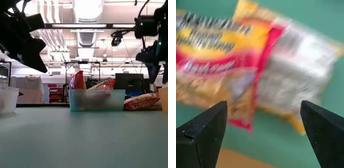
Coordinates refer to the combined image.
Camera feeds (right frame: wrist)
Before grasping the red-and-yellow packet at <205, 65>, should you move the gripper right? True or false?
=> false
In the gripper's own frame, what's the up/down move from the current aim to the red-and-yellow packet at <205, 65>? Tell me briefly.
=> About 0.8 inches up.
Along the tool's pointing axis, how far past the tip is the red-and-yellow packet at <205, 65>? Tell me briefly.
=> 1.8 inches or so.
